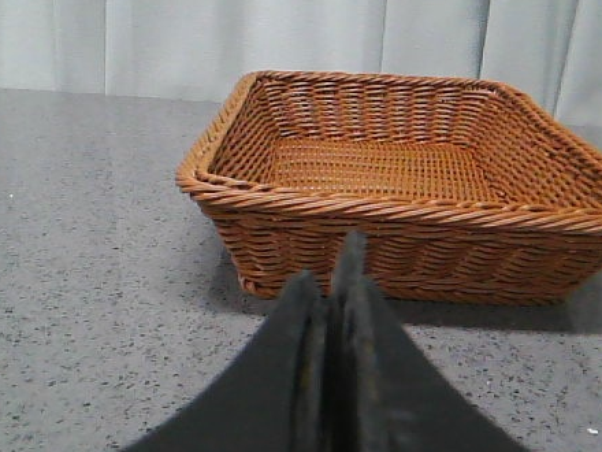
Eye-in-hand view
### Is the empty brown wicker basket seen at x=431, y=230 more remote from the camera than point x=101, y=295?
No.

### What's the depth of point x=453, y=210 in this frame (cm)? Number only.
29.9

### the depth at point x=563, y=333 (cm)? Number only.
33.3

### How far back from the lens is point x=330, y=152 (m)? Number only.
0.570

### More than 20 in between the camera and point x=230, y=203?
No.

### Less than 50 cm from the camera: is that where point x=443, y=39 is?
No.

